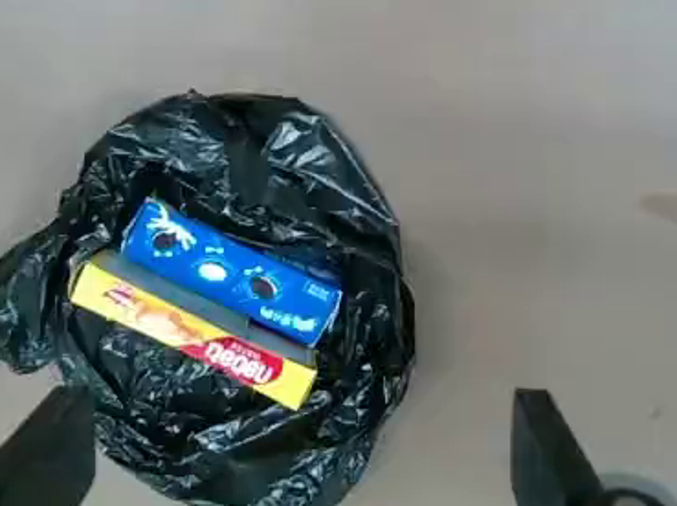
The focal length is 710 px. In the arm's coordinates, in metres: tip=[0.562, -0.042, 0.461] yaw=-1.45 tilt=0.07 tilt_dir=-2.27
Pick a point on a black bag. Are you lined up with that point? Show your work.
Black bag: at (257, 167)
Where the gripper would land: (318, 138)
Gap right in the picture ~ -0.044 m
Gap up in the picture ~ -0.012 m
Picture right, in the arm's axes = (cos(yaw), sin(yaw)) = (cos(-1.45), sin(-1.45)) = (0.121, -0.993)
Picture up, in the arm's axes = (-sin(yaw), cos(yaw)) = (0.993, 0.121)
Move = gap right * picture right + gap up * picture up = -0.044 * (0.121, -0.993) + (-0.012) * (0.993, 0.121) = (-0.017, 0.042) m
Goal = tip + move = (0.562, -0.042) + (-0.017, 0.042) = (0.545, 0.000) m
Length of the move = sqrt((-0.017)**2 + 0.042**2) = 0.045 m
Lined up (within 0.02 m)? 0.045 >= 0.02, so no
